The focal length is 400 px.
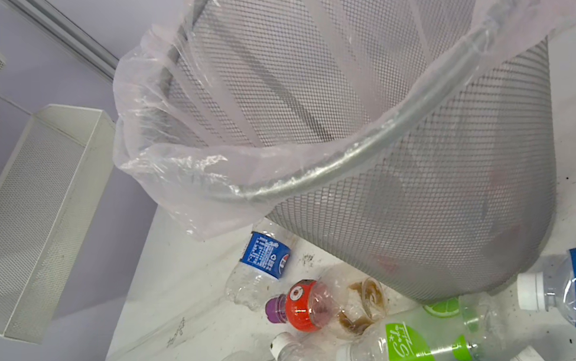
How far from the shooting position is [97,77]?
855 mm

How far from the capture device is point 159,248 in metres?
0.775

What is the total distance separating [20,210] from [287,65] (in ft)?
1.700

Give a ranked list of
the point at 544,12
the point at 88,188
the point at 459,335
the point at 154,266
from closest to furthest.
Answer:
the point at 544,12 → the point at 459,335 → the point at 88,188 → the point at 154,266

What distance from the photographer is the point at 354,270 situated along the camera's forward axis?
471 mm

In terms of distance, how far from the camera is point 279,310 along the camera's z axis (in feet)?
1.527

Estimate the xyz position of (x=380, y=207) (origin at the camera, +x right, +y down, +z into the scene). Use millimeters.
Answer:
(54, 15, 224)

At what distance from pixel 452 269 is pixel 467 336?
0.055 meters

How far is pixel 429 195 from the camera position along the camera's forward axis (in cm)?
22.4

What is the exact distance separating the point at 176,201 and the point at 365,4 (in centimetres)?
25.4

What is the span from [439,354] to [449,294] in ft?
0.177

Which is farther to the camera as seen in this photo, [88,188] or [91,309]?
[91,309]

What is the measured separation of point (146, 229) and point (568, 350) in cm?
76.1

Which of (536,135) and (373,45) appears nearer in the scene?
(536,135)

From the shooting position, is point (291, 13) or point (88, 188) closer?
point (291, 13)

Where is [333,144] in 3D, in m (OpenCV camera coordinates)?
(0.021, -0.014, 0.176)

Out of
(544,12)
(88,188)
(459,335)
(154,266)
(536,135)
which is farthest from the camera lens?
(154,266)

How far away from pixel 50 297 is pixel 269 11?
478mm

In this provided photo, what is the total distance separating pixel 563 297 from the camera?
0.279 m

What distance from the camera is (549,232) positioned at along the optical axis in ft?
1.144

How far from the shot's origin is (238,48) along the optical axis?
0.368m

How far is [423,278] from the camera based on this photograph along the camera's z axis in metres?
0.319

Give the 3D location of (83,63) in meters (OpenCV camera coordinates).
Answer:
(-0.362, -0.191, 0.841)
